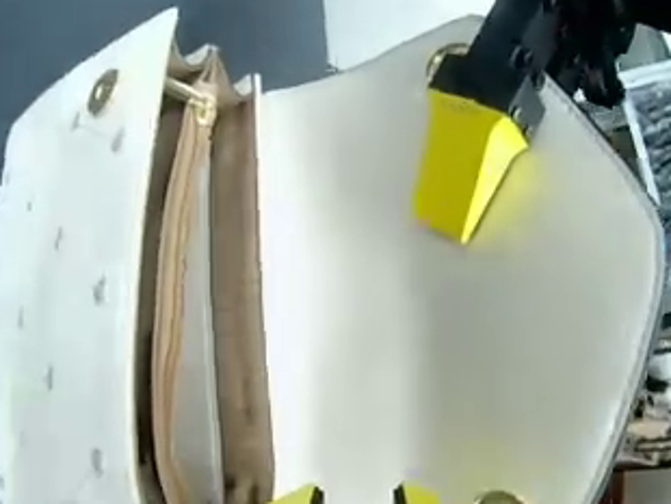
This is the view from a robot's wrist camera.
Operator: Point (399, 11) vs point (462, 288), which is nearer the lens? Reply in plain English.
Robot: Point (462, 288) is nearer.
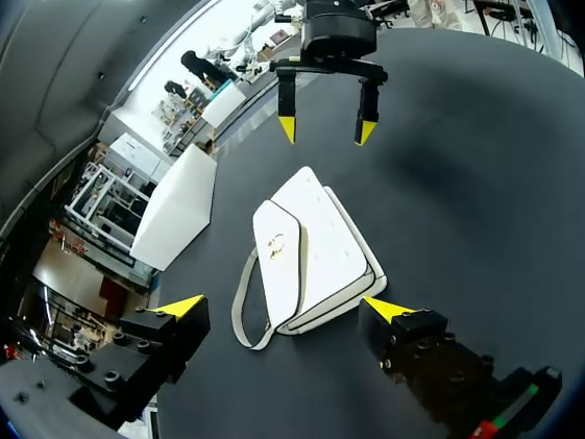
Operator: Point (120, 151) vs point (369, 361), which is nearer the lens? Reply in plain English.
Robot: Point (369, 361) is nearer.
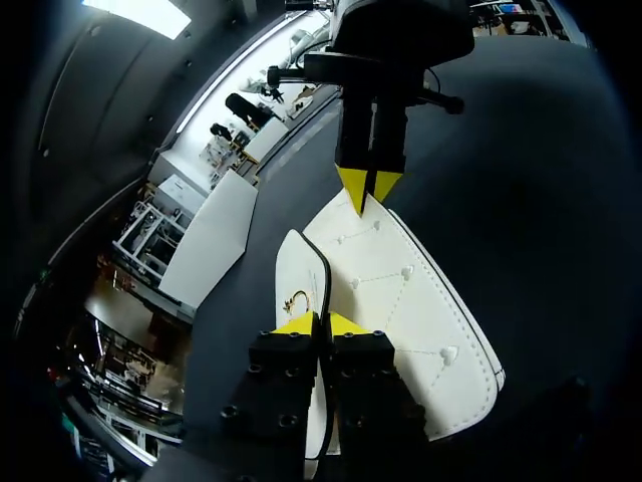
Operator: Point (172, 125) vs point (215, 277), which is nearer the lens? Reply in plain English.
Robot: Point (215, 277) is nearer.
